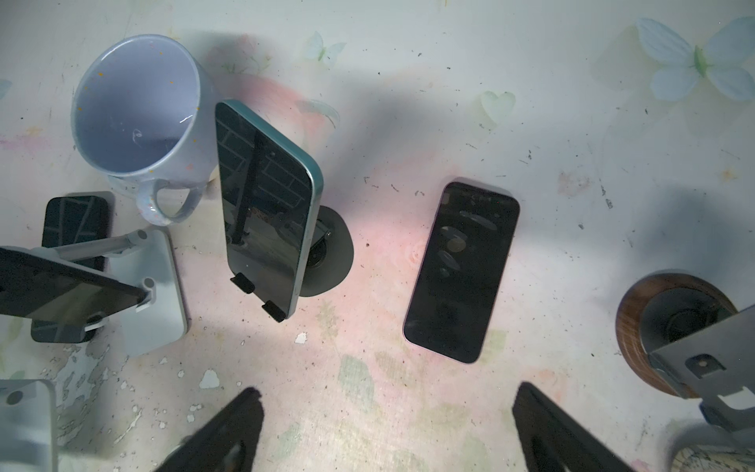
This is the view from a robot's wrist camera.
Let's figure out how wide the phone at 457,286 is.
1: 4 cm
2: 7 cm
2
